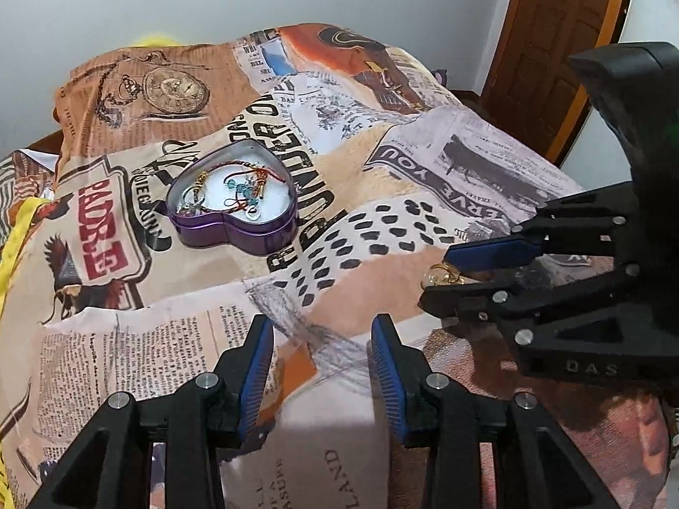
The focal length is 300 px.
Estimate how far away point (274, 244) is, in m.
0.22
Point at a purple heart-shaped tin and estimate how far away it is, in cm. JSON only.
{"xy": [236, 203], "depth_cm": 22.3}
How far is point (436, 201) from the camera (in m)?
0.21
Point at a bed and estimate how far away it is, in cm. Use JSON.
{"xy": [471, 166], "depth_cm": 27.8}
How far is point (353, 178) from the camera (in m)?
0.24
